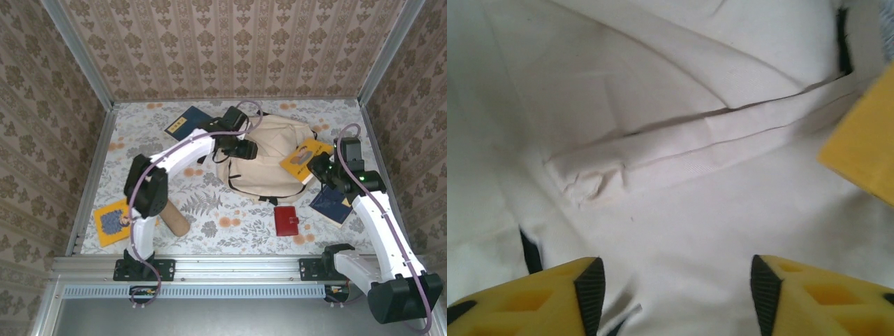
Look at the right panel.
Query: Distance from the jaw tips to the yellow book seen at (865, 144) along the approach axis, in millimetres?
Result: 86mm
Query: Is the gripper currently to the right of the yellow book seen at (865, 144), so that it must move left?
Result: Nope
